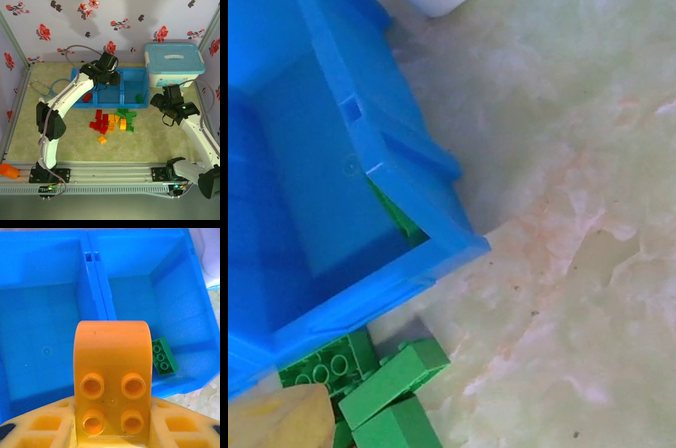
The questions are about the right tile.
- What distance is the bare table at [675, 172] from the camera at?
- 25.1 centimeters.
- What's the camera's distance to the spot at [284, 314]?
- 30.9 centimeters.
- If I'm looking through this camera, how far away is the spot at [299, 410]?
- 8.4 centimeters.
- How much is the distance from the spot at [438, 151] to the bare table at [675, 172]?
- 14.0 centimeters.
- How far do you reckon the spot at [299, 410] is from the spot at [443, 397]?
- 22.6 centimeters.
- Which sits further from the lens, the spot at [438, 151] or the spot at [277, 201]?
- The spot at [277, 201].
